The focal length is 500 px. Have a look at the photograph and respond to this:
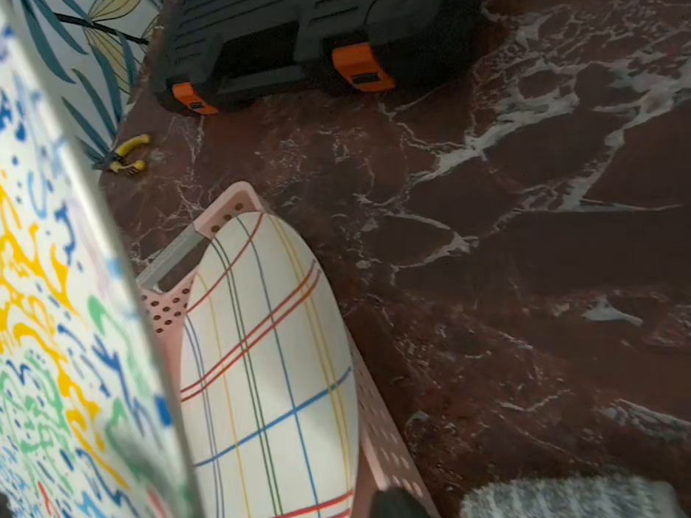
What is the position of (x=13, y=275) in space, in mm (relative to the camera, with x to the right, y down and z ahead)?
(-72, 4, 95)

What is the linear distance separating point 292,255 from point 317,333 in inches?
2.08

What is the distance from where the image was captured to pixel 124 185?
26.28 inches

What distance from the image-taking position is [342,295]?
0.434 meters

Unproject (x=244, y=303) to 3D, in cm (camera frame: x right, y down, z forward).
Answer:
(-8.3, 3.4, 40.2)

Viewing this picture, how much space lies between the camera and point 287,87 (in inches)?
19.36

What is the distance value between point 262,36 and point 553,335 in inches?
13.51

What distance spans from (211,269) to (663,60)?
33.8cm

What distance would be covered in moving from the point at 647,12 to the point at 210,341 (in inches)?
15.10

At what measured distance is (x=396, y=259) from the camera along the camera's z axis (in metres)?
0.420

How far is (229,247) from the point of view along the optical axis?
42.2 centimetres

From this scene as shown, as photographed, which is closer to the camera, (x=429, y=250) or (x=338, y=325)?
(x=338, y=325)

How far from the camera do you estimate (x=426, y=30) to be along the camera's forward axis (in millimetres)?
390

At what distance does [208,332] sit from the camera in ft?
1.479

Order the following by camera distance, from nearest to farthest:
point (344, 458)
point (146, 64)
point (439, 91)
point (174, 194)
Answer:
point (344, 458) < point (439, 91) < point (174, 194) < point (146, 64)

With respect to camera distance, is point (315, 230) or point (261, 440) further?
point (315, 230)

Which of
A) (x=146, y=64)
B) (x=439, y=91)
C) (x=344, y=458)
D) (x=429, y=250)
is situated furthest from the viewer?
(x=146, y=64)

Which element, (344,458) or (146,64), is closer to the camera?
(344,458)

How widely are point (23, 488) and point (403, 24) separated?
14.49 inches

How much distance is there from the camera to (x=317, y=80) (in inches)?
18.21

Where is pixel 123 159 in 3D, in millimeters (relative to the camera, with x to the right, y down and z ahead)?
(-331, -140, 688)

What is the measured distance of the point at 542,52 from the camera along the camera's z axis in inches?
16.40

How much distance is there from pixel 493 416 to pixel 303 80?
29.9cm
